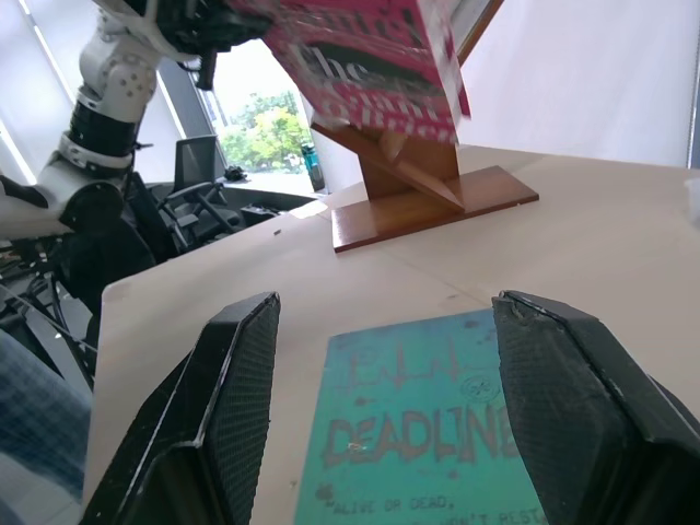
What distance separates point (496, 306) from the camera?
0.103 m

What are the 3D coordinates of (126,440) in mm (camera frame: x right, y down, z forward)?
(-31, 25, 61)

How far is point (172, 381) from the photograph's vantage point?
0.068m

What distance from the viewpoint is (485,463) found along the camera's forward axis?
24.9 centimetres

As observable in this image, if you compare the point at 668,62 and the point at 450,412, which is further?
the point at 668,62

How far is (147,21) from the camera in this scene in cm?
34.2

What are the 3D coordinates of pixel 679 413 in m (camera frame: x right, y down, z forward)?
(0.046, 0.021, 0.060)

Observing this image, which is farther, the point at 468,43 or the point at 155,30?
the point at 468,43

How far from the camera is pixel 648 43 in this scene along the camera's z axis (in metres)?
0.692

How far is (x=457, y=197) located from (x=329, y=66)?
338 millimetres

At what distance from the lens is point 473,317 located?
365mm

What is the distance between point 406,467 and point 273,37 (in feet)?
1.061

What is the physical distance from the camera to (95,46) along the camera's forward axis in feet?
1.253

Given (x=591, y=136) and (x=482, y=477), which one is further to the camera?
(x=591, y=136)

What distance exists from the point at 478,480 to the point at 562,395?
202 millimetres

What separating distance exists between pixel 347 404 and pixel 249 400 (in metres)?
0.254

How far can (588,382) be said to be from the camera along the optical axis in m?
0.065
